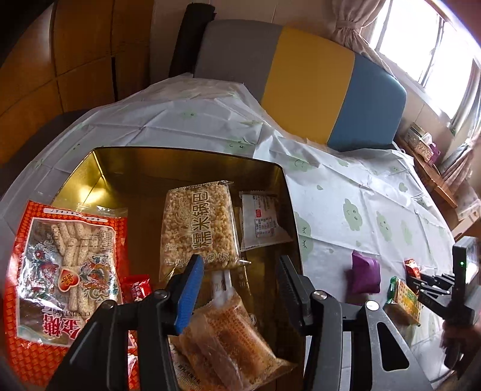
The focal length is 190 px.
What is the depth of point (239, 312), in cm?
12.9
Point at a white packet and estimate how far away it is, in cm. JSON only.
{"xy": [263, 221], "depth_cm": 19.2}
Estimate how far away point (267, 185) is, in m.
0.242
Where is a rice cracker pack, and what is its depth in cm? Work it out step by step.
Pixel: (200, 226)
Edges: (160, 234), (235, 226)
Size in the image = sqrt((235 - 160)^2 + (234 - 226)^2) = 75 px
Actual size: about 7.4 cm
Distance from the camera = focal length * actual size / size in the image = 190 * 7.4 / 75 = 18.7 cm
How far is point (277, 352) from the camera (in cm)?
12.8
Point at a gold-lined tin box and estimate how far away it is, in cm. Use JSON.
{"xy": [186, 162], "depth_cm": 22.9}
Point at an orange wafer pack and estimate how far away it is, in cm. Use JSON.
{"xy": [228, 340], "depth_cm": 11.0}
